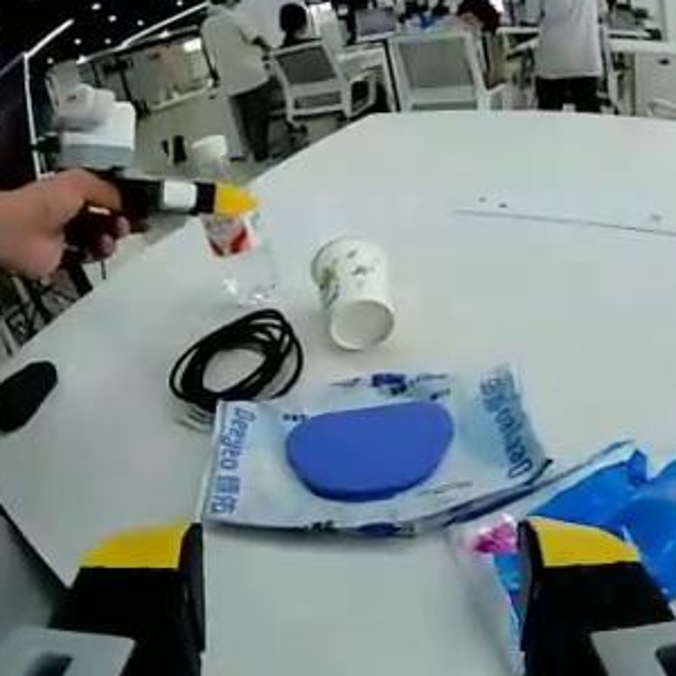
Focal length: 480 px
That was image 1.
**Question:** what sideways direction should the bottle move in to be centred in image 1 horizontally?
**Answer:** Right.

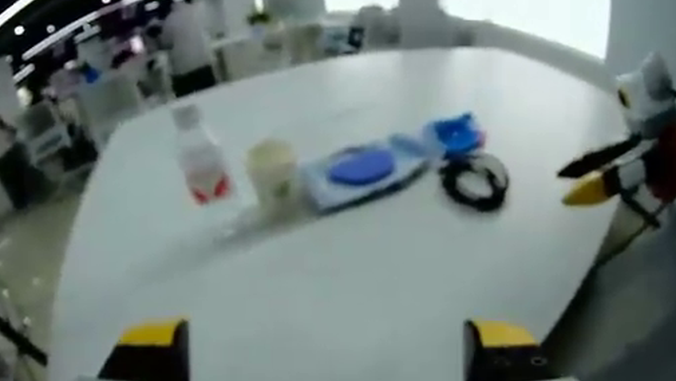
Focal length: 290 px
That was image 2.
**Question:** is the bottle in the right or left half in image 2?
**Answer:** Left.

